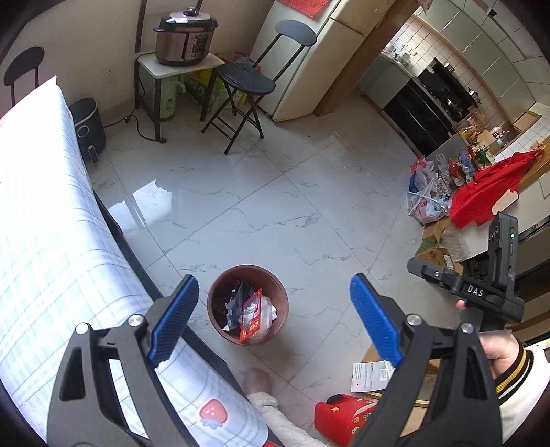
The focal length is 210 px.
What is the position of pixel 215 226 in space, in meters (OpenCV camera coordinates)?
(-0.275, 0.027, 0.951)

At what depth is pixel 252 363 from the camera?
0.752 meters

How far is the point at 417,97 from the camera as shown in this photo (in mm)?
1941

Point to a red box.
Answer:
[343, 415]

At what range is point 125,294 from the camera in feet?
0.455

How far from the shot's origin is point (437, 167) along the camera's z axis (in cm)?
196.9

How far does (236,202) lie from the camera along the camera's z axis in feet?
3.423

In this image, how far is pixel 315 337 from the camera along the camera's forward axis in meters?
0.901

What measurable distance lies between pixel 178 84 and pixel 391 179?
1890mm

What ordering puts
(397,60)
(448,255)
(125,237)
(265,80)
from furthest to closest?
(397,60) > (448,255) > (265,80) > (125,237)

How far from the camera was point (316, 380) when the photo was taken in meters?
0.803

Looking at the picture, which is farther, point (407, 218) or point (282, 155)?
point (407, 218)

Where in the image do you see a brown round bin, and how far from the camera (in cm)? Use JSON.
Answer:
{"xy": [248, 268], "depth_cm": 65.9}

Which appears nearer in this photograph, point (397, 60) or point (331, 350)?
point (331, 350)

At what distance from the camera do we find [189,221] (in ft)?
2.978

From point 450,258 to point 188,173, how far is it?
6.201 feet

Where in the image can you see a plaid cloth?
(51,258)

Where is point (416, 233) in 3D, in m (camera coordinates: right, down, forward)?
(1.277, 0.118, 1.603)

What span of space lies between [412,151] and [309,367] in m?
2.924

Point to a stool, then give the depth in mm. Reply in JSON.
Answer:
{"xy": [243, 78], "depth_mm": 820}

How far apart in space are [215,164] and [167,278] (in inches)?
25.04
